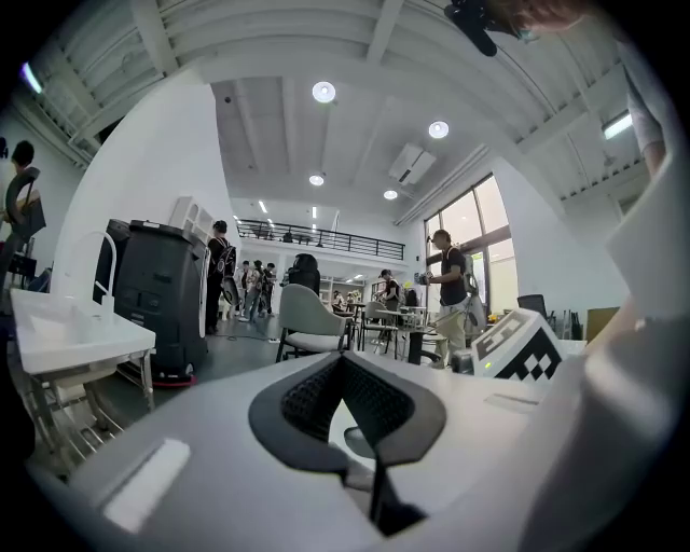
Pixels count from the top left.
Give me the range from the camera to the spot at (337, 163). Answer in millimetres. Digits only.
5693

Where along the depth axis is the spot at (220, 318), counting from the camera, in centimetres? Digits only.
292.8

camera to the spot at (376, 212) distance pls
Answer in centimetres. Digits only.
703.8

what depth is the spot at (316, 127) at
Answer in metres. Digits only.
4.345

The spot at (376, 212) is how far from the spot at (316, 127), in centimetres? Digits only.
423.2

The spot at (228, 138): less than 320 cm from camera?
No

